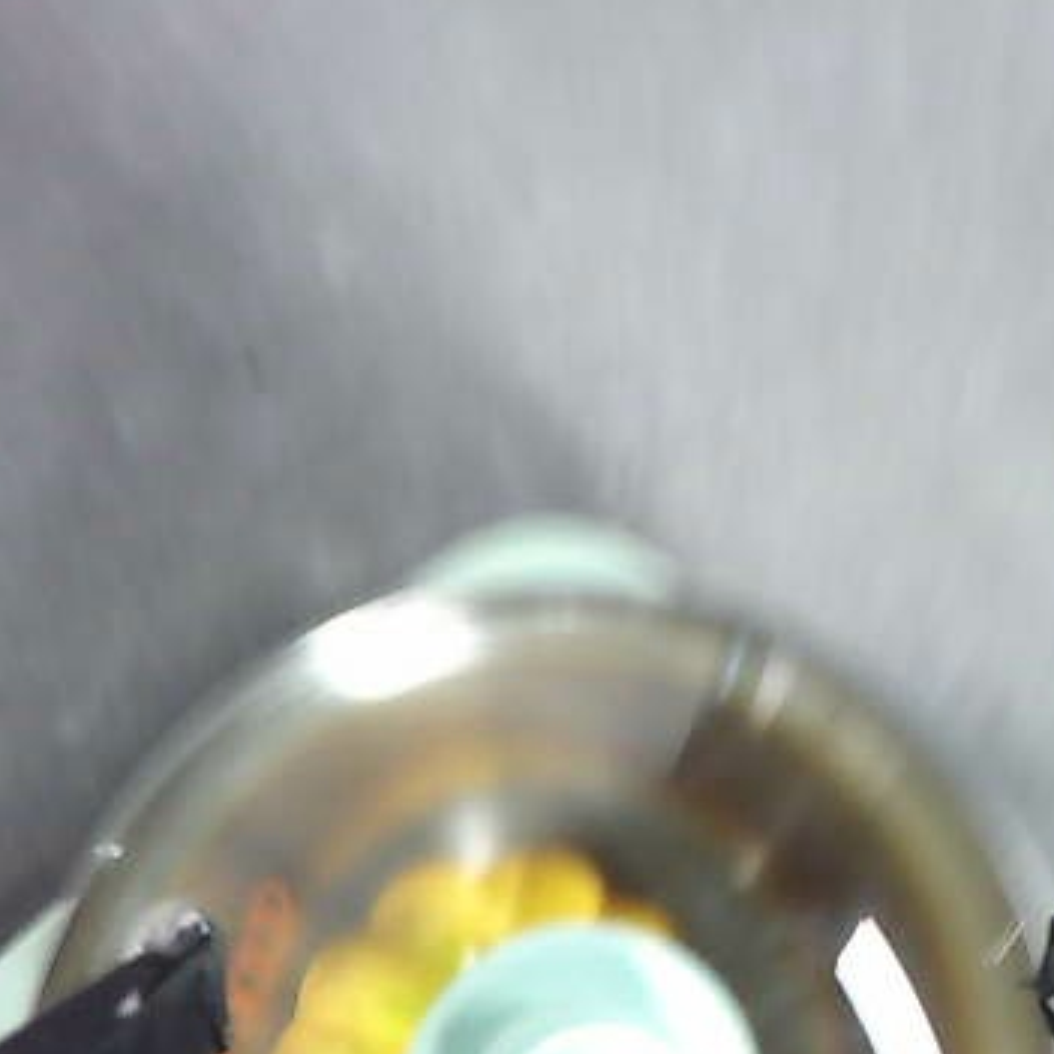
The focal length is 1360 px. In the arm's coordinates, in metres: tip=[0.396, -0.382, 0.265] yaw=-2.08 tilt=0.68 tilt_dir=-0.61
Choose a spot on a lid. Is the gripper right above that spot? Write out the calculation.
Lid: at (557, 962)
Where the gripper would land: (619, 998)
Offset right in the picture: about -0.008 m
Offset up in the picture: about 0.006 m
Picture right, in the arm's axes = (cos(yaw), sin(yaw)) = (cos(-2.08), sin(-2.08)) = (-0.487, -0.873)
Picture up, in the arm's axes = (-sin(yaw), cos(yaw)) = (0.873, -0.487)
Move = offset right * picture right + offset up * picture up = -0.008 * (-0.487, -0.873) + 0.006 * (0.873, -0.487) = (0.009, 0.004) m
Target = tip + move = (0.396, -0.382) + (0.009, 0.004) = (0.405, -0.378) m
Length of the move = sqrt(0.009^2 + 0.004^2) = 0.010 m
Lined up (within 0.02 m)? 0.010 < 0.02, so yes
